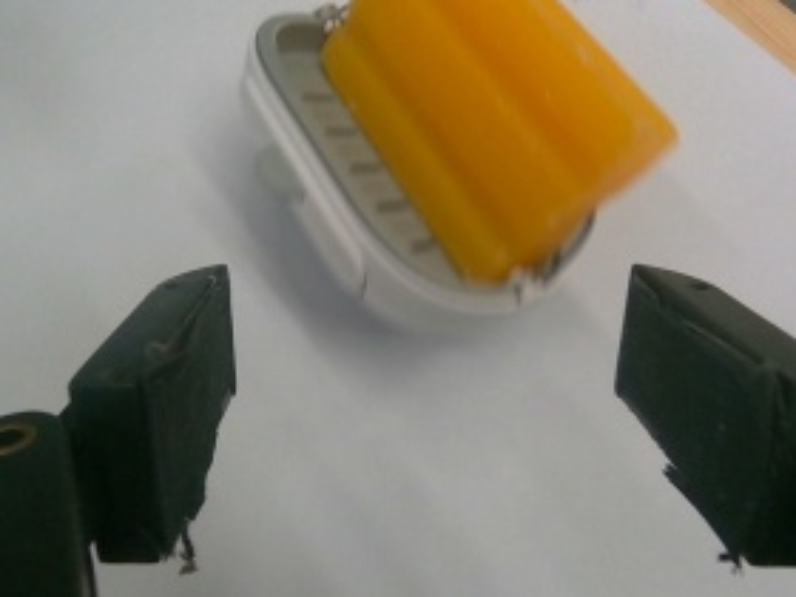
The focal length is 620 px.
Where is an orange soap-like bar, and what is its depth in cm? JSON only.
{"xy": [510, 123], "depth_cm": 17.9}
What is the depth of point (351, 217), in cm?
18.8
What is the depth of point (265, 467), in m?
0.201
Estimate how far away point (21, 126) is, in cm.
25.2
